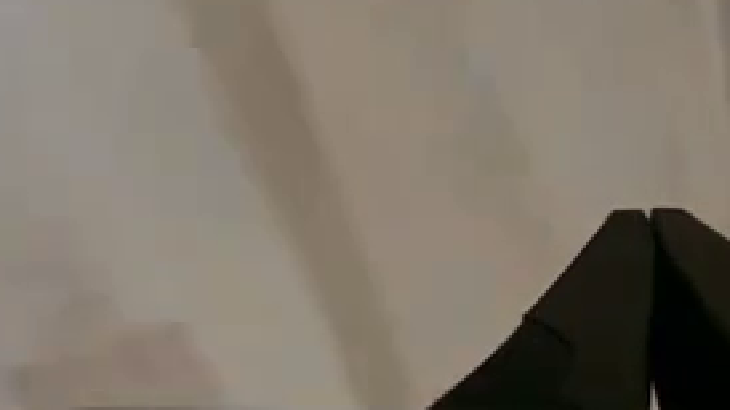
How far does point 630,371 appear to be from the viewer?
65 mm

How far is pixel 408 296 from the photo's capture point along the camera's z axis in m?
0.213

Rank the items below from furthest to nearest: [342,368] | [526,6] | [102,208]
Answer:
[342,368] > [102,208] > [526,6]

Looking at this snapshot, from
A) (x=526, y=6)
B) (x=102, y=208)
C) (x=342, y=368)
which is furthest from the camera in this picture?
(x=342, y=368)

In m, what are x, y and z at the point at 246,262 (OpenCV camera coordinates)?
(-0.025, 0.012, 0.207)

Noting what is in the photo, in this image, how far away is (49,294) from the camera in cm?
21.0

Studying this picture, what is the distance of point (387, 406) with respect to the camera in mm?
229

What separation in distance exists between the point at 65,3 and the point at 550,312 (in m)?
0.134

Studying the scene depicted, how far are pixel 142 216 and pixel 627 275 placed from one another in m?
0.139

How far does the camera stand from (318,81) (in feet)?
0.610

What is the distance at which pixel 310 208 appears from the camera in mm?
201

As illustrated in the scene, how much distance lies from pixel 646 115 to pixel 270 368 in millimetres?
108

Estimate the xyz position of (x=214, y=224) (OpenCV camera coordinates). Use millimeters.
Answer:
(-32, 4, 202)

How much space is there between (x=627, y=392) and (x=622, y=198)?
146 mm

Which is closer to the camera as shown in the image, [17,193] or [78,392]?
[17,193]

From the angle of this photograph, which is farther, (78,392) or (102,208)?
(78,392)

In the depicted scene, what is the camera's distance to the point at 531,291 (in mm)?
213

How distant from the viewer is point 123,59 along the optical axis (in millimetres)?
183

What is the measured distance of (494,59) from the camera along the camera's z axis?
7.24 inches

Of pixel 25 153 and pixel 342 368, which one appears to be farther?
pixel 342 368

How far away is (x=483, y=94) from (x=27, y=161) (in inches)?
3.72

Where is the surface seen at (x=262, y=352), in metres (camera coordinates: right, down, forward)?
(-0.023, 0.035, 0.219)
